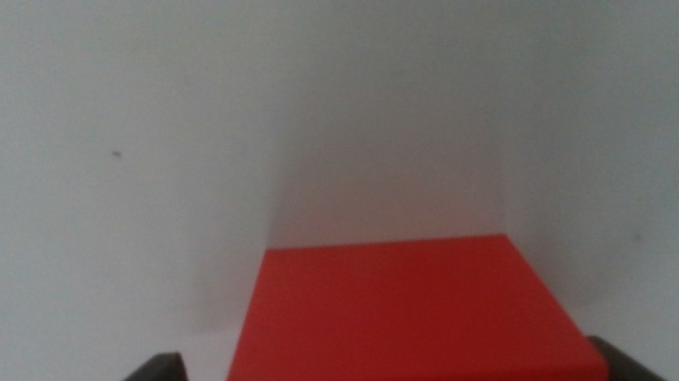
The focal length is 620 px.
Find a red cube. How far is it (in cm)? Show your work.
Location: (413, 352)
Edge pixels: (233, 358), (601, 358)
Span in the image = 601 - 233 = 368 px
Physical span ~ 5.5 cm
Depth = focal length * physical span / span in the image = 620 * 5.5 / 368 = 9.3 cm
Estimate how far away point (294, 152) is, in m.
0.13
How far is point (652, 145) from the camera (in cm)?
12.9
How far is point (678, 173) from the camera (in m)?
0.13
